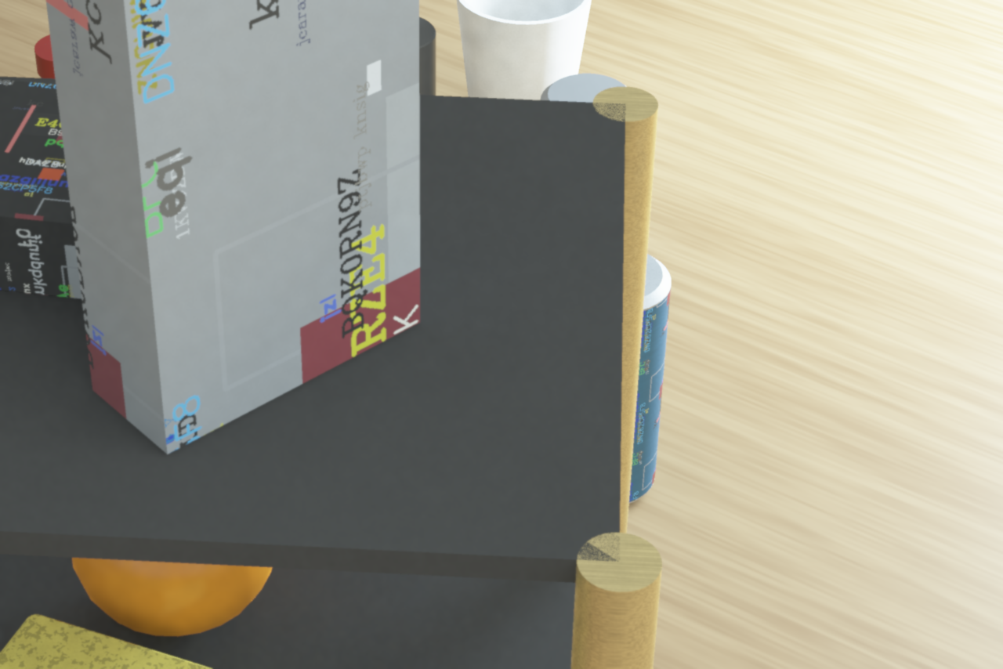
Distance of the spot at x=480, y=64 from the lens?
135.7 centimeters
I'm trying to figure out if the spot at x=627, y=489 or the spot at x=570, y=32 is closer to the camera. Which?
the spot at x=627, y=489
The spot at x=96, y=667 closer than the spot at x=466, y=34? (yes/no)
yes
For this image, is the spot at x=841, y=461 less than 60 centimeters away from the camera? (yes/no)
no
